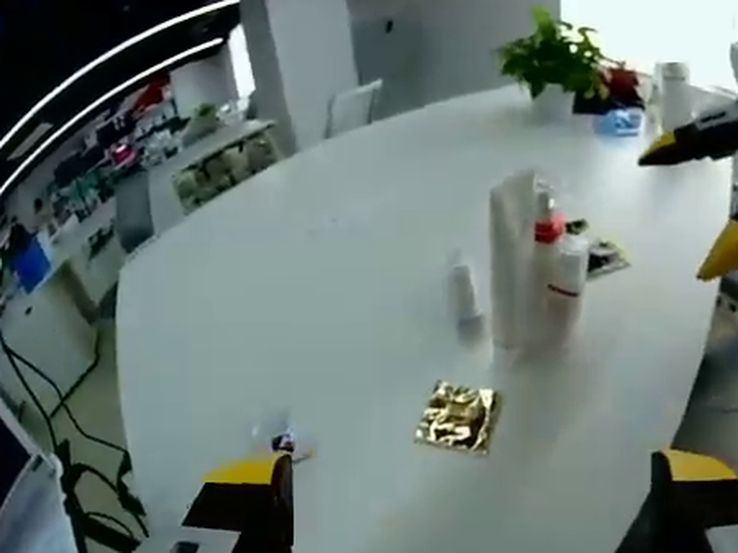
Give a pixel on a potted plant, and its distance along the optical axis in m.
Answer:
[556,61], 0.786 m

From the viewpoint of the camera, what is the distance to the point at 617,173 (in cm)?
55.9

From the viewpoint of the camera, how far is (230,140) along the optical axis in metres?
2.113

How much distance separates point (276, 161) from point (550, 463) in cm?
277.8

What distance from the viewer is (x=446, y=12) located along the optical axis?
2165 millimetres

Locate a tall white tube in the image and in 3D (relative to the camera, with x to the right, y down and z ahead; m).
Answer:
[514,258], at (0.098, -0.013, 0.223)

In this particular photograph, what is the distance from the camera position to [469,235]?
0.486 meters

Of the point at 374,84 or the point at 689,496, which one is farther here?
the point at 374,84

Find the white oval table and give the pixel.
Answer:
[327, 283]

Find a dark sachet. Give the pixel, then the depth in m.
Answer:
(605, 255), 0.377 m

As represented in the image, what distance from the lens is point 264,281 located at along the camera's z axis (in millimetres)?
532

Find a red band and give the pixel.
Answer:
[550, 225]

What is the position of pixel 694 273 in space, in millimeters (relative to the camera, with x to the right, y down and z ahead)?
(421, -16, 309)

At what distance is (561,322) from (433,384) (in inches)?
5.19

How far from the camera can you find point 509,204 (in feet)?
0.666

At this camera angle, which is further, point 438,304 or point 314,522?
point 438,304

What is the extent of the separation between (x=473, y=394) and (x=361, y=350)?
0.434 ft

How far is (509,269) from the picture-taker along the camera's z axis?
22.9 cm

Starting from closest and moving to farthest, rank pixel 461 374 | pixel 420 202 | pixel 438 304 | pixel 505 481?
pixel 505 481
pixel 461 374
pixel 438 304
pixel 420 202

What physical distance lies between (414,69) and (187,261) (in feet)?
9.210

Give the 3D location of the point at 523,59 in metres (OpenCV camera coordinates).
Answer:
(0.429, -0.698, 0.860)

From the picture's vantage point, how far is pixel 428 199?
60.4cm
